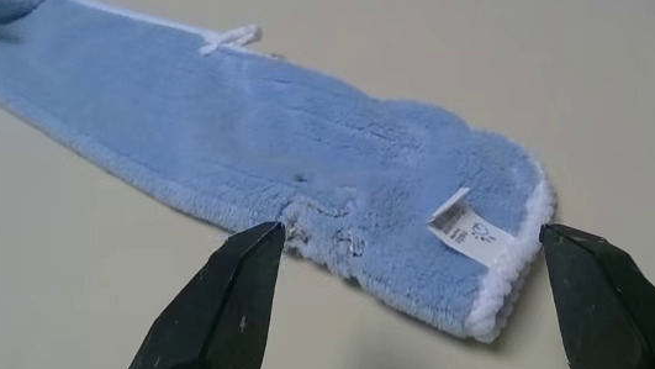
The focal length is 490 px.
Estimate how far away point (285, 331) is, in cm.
19.1
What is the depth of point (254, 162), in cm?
24.3
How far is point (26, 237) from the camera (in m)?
0.238
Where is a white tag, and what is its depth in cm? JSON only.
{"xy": [463, 228], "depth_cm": 19.6}
